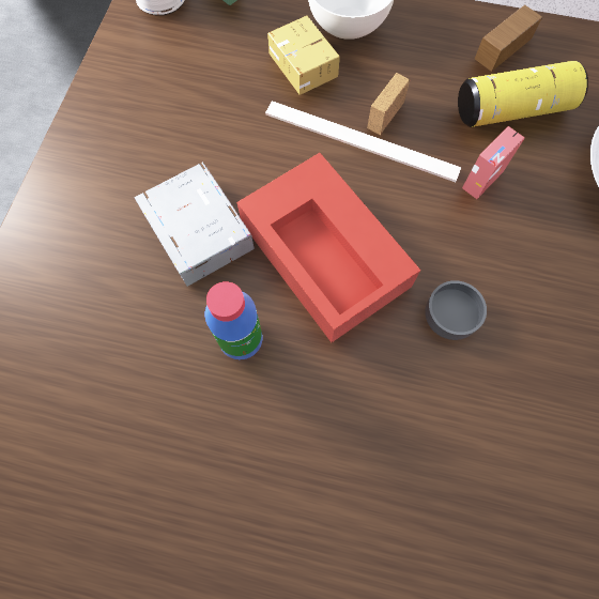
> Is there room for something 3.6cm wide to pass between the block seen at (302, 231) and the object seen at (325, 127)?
yes
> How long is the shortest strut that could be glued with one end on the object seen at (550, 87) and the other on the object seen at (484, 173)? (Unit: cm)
3.8cm
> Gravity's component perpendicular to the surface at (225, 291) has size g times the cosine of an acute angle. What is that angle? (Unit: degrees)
0°
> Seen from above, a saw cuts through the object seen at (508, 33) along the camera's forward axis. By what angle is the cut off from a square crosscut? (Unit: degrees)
43°
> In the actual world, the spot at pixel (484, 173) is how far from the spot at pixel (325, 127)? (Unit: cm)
19.0cm
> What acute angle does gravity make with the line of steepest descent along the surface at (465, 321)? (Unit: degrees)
90°
